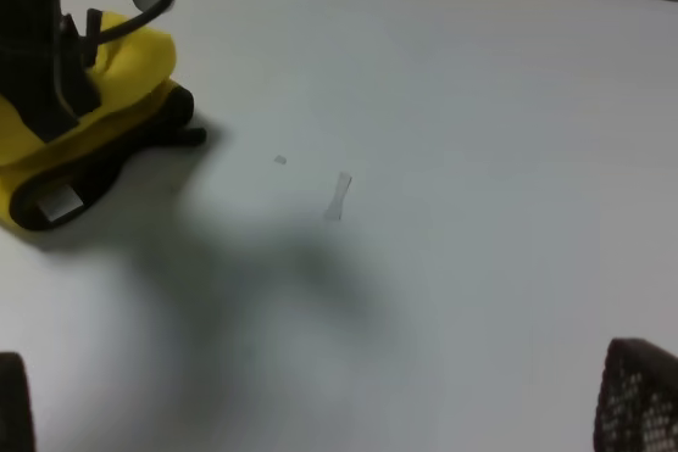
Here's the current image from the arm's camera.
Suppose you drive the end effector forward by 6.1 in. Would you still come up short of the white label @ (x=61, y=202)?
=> yes
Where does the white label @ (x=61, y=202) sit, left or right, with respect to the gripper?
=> Left, no doubt.
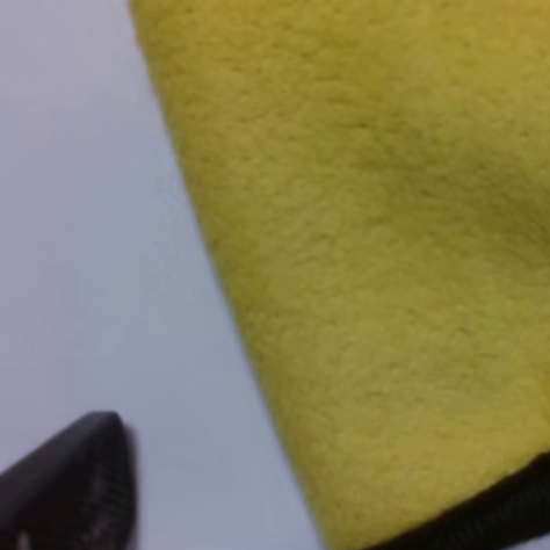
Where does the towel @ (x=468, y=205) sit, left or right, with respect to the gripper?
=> Right, no doubt.
